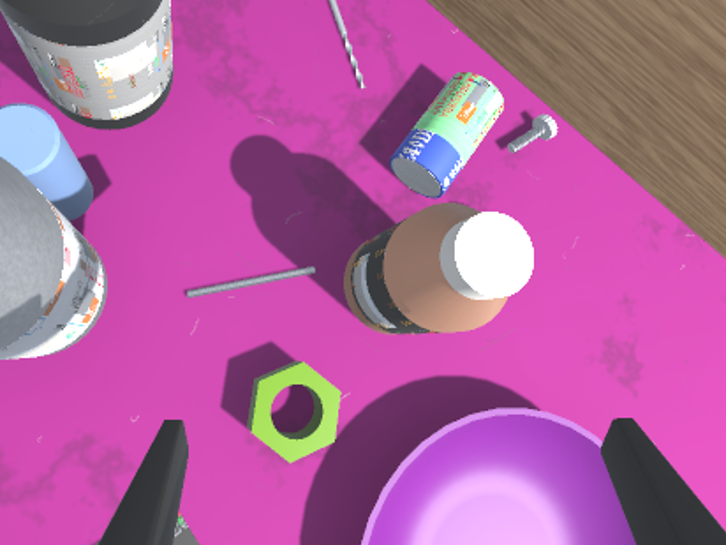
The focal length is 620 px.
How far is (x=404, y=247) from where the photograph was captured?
24.2 cm

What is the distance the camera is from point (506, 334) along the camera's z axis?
1.118ft

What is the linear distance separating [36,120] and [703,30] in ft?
2.00

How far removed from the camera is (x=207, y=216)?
0.30 metres

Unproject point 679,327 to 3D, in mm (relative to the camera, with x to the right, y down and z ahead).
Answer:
(180, 30, 371)

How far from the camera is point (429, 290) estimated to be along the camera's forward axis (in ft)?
0.77

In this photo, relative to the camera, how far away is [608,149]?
811mm

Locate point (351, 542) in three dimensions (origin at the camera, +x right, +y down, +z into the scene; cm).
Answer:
(-0.6, 12.7, 30.6)

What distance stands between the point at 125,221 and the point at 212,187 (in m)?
0.04

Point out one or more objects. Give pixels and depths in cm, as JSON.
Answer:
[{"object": "nut", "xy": [318, 424], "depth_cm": 29.1}, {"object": "bowl", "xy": [503, 544], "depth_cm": 32.3}, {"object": "bottle", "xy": [437, 270], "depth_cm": 23.0}, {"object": "cylinder", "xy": [39, 156], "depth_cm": 20.6}]

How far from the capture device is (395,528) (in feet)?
0.99

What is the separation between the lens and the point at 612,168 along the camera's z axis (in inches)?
14.64

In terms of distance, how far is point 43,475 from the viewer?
0.892 ft

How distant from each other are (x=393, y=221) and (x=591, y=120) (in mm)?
555
